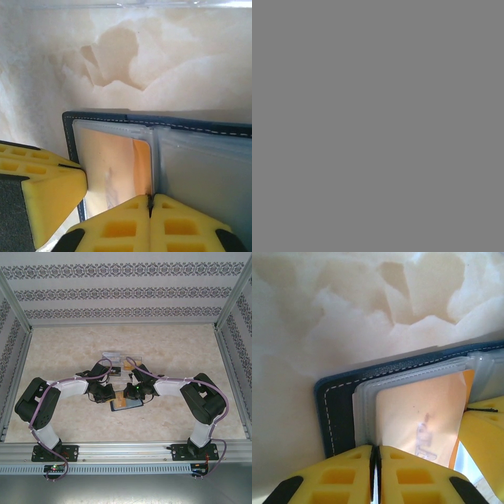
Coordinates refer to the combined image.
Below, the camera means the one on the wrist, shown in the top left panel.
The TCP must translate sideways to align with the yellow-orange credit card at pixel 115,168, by 2 centimetres to the left.
